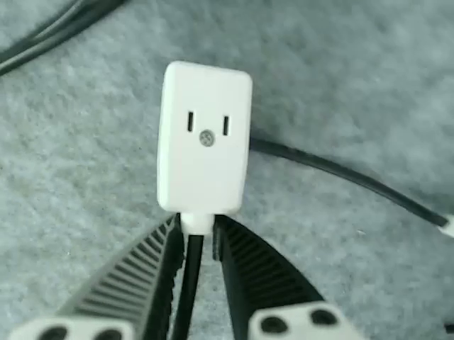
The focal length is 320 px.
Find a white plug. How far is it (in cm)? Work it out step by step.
Location: (206, 105)
Endpoints: (196, 233), (209, 66)
Size in pixels = √((209 − 196)² + (233 − 66)²) = 168 px
Actual size ≈ 5.7 cm
Distance = focal length × actual size ÷ size in pixels = 320 × 5.7 ÷ 168 = 10.9 cm
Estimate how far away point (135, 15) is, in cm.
12.3
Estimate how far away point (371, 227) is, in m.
0.166
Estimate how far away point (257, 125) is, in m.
0.142
